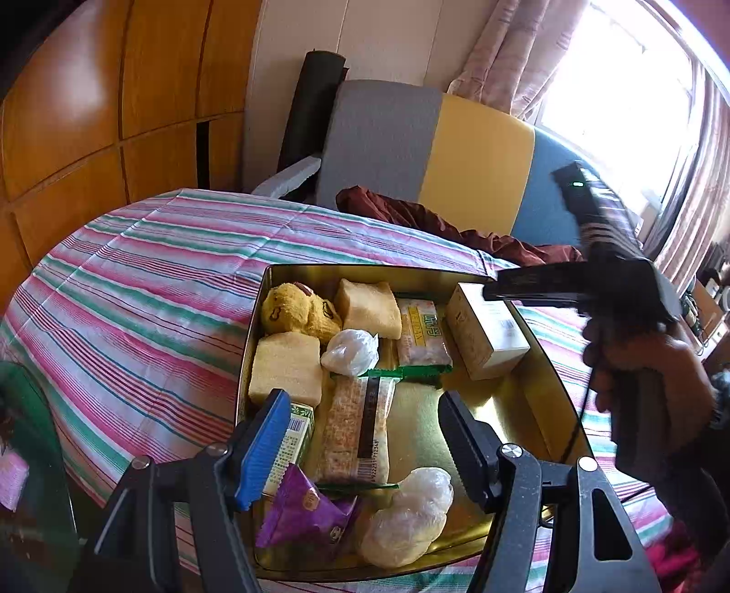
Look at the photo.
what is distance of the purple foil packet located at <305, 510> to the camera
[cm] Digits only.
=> 12.8
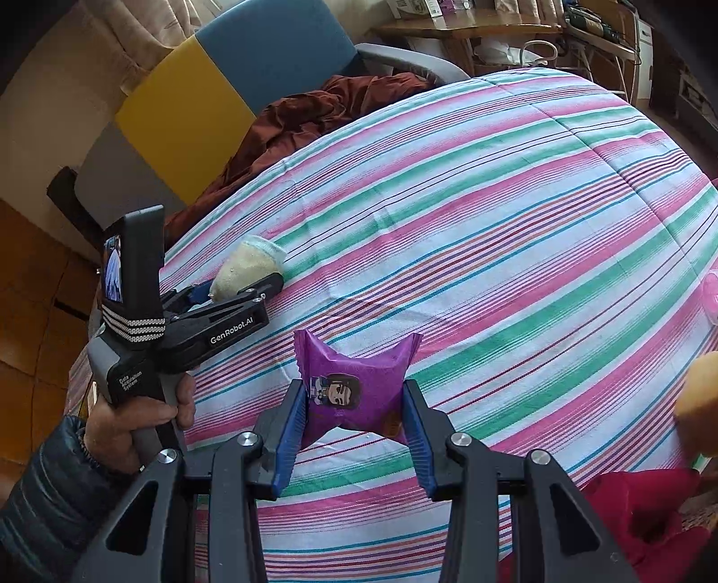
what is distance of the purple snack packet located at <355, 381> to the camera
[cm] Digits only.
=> 11.0
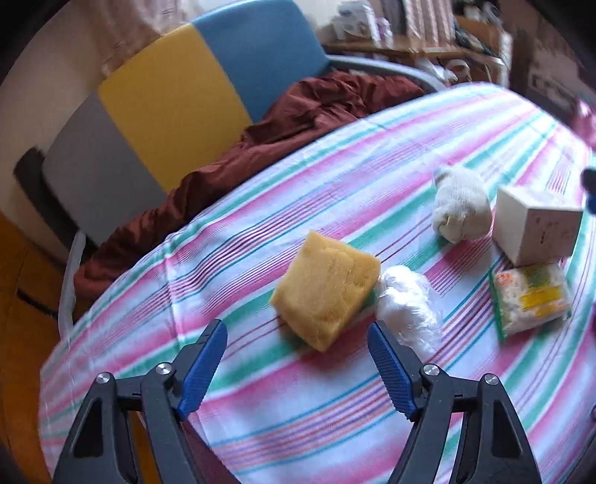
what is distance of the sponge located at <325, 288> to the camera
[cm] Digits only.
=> 14.8
